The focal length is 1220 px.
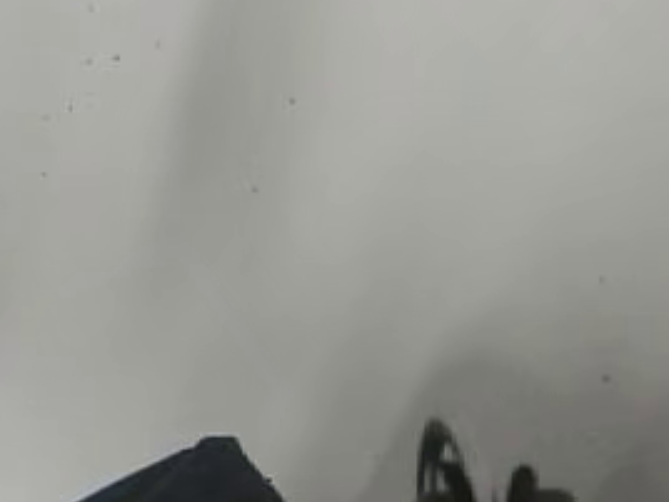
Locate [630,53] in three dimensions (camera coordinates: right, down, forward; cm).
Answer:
(5.2, -3.5, 21.5)

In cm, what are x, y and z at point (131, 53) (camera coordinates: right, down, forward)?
(-5.5, -5.4, 35.3)

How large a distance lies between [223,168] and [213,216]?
12 millimetres

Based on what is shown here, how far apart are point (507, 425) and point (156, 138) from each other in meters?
0.15

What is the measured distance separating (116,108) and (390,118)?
11.7cm

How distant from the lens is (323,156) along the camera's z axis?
281 millimetres

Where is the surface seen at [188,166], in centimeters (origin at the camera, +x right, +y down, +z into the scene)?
(-3.7, -2.2, 32.4)

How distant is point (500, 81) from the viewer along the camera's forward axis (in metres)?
0.24

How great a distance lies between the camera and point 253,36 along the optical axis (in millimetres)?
309

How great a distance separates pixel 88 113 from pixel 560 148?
18.2 cm

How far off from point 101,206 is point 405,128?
0.411ft

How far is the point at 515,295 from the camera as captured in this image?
0.754 ft

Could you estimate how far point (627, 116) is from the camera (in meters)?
0.21

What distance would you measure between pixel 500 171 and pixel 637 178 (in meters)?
0.03

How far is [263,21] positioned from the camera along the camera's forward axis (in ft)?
1.00

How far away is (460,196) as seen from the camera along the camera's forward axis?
0.803 feet

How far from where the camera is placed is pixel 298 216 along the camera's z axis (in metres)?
0.28

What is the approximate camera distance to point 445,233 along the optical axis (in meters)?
0.25
